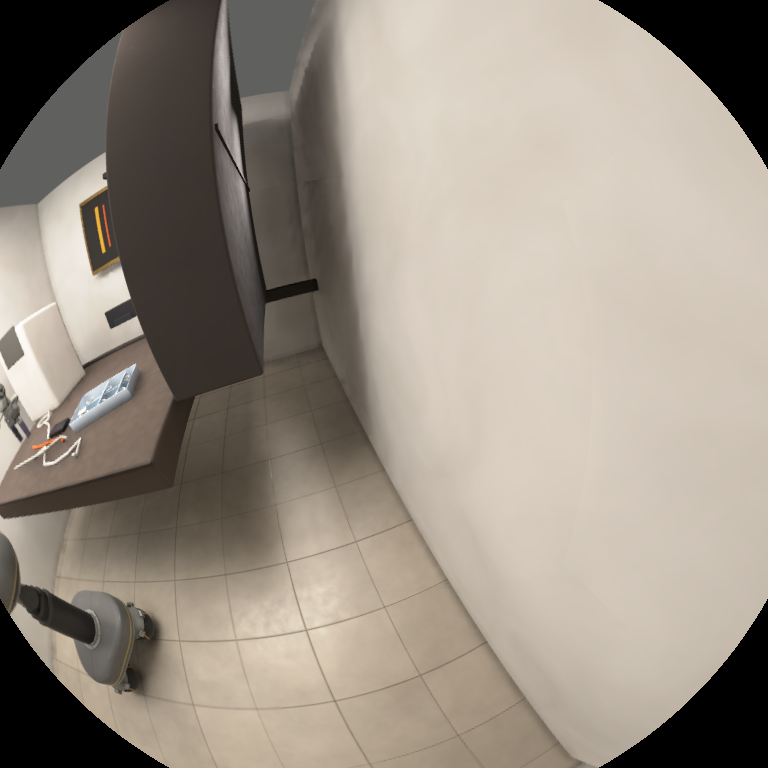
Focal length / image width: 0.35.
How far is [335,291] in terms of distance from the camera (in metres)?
1.232

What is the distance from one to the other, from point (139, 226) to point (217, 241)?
24.7cm

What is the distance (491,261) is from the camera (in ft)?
0.950

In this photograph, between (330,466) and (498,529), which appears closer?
(498,529)

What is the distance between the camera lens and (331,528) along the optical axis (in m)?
1.053

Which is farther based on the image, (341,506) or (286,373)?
(286,373)

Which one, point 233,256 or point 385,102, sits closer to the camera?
point 385,102

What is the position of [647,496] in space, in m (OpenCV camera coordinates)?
(0.256, 0.109, 0.149)

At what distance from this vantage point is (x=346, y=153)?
22.69 inches

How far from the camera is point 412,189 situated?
0.380 metres

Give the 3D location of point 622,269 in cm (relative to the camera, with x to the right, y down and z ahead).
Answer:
(19.7, -9.5, 14.1)

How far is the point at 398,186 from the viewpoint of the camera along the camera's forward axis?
1.362 ft

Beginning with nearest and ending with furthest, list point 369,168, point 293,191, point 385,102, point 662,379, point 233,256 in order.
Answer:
point 662,379, point 385,102, point 369,168, point 233,256, point 293,191

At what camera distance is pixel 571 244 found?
0.589 ft

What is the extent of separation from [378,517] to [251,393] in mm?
1439

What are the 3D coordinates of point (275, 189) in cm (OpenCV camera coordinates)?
(-85.2, -152.7, 156.8)

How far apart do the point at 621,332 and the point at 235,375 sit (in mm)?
873

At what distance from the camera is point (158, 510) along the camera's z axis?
40.95 inches

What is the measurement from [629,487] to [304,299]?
2375mm

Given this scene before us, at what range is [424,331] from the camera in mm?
518

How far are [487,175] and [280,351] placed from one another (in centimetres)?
237.5

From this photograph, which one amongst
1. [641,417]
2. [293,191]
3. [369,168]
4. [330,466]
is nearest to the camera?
[641,417]

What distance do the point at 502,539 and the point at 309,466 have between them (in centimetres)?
113.5
